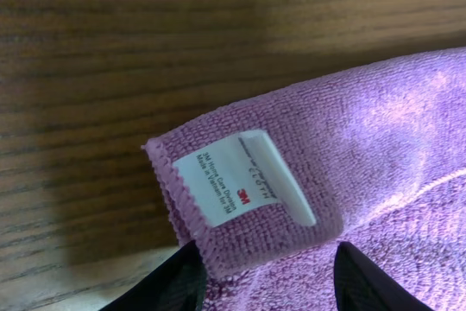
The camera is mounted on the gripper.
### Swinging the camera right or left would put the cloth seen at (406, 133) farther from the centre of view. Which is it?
left

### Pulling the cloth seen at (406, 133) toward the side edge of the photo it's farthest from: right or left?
left

